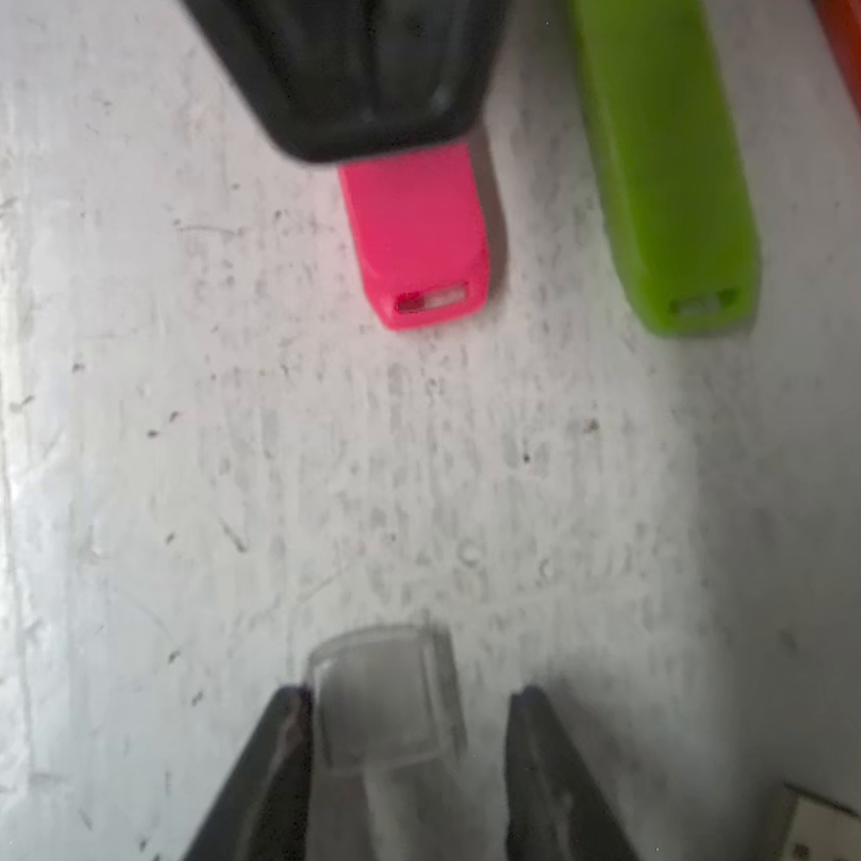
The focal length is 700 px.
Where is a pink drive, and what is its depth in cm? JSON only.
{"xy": [413, 192], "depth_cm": 9.6}
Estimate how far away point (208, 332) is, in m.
0.102
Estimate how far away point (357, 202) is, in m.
0.095
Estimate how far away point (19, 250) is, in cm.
10.1
